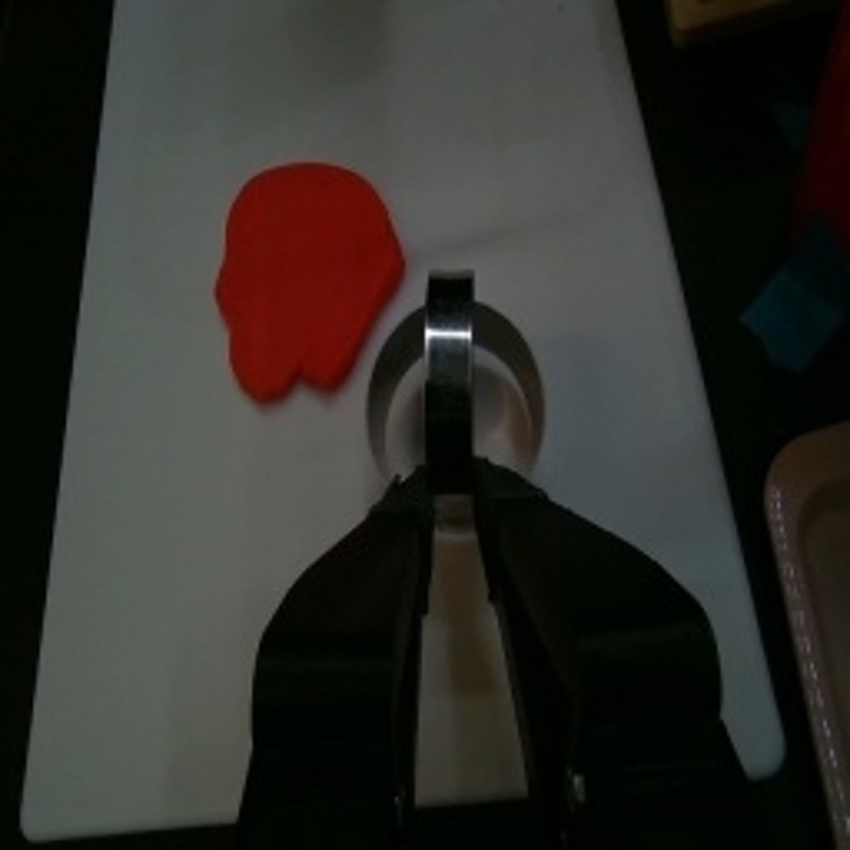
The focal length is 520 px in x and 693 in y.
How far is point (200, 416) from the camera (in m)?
0.23
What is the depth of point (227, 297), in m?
0.23
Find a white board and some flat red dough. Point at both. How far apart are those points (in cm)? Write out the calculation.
White board: at (167, 503), depth ≈ 22.2 cm
Flat red dough: at (307, 283), depth ≈ 22.0 cm
Offset across the image ≈ 9.2 cm
Depth offset = 22.2 − 22.0 = 0.2 cm
Straight-line distance = √(offset across the image² + depth offset²) = √(9.2² + 0.2²) = 9.2 cm
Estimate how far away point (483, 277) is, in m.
0.22
